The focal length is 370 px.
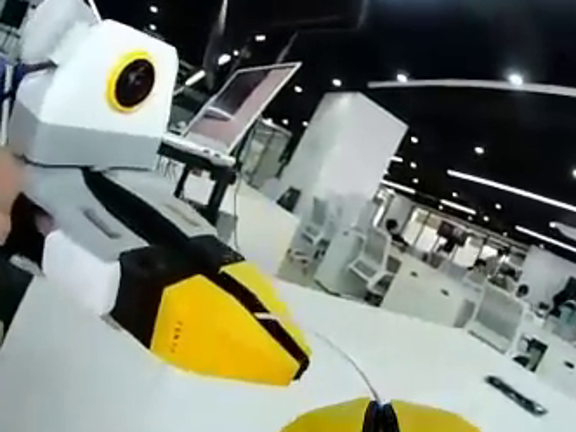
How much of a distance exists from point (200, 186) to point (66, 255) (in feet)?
6.848

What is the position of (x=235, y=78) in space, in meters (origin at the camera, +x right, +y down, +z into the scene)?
(-0.165, -0.385, 0.991)

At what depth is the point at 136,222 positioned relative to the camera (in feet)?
0.521

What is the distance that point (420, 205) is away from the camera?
4921mm

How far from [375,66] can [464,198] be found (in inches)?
85.67

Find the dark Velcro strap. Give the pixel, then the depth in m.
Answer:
(517, 398), 0.556 m

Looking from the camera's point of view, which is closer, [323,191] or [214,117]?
[214,117]

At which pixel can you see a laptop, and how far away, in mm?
(236, 108), 825 mm

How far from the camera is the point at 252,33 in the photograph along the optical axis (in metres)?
0.916

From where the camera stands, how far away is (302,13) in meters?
0.735

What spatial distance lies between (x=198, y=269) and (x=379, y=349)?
534mm

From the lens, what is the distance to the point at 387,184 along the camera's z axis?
519.5 cm

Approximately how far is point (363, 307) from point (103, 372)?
0.678 metres

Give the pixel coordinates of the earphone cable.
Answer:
(361, 372)

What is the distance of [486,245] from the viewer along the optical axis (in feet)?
14.108

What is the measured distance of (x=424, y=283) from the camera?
2872 millimetres

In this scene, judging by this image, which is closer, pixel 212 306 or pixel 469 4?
pixel 212 306

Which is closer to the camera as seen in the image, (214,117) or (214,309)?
(214,309)

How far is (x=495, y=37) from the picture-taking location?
8.158 feet

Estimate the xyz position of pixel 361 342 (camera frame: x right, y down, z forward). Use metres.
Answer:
(0.121, 0.218, 0.596)
